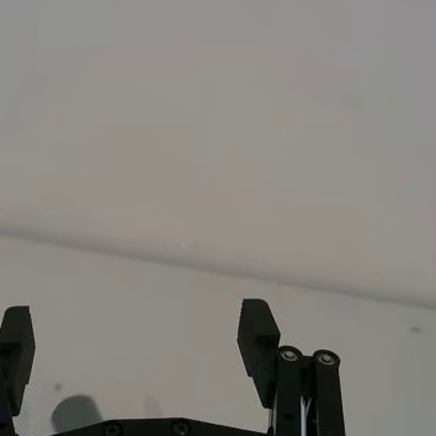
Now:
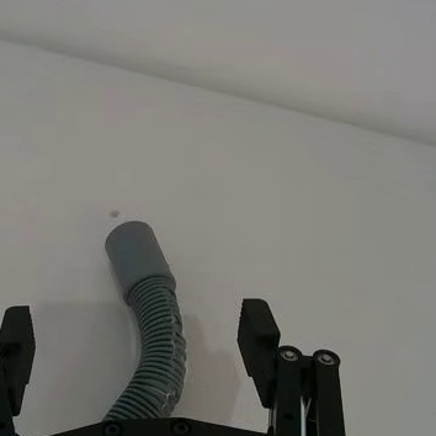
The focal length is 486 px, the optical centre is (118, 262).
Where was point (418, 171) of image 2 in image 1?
[318, 322]
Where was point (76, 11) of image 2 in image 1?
[15, 202]
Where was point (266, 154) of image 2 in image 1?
[189, 318]
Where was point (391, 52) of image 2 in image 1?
[278, 225]
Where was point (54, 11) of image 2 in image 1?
out of view
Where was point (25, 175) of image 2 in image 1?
out of view
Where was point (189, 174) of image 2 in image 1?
[123, 343]
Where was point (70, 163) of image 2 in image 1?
hidden
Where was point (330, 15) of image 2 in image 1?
[225, 200]
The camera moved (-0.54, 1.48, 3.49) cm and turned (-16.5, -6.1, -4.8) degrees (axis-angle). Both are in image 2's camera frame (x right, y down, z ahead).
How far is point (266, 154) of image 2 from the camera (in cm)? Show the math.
In image 1: (189, 318)
Lens distortion: small
Without the rotation = (189, 318) rotated by (16.5, 6.1, 4.8) degrees = (245, 185)
Shift in y = 185 - 154 = 31 px
Pixels from centre = 185 - 262 = -77 px
Depth = (focal length * move down - pixels from centre * move ahead) / shift = (486 * 1.48 - (-77) * 3.49) / 31 = (719.28 - (-268.73)) / 31 = 988.01 / 31 = 31.9 cm
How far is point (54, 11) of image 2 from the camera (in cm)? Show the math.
In image 1: out of view, so can't triangulate
Estimated depth ≈ 41.1 cm
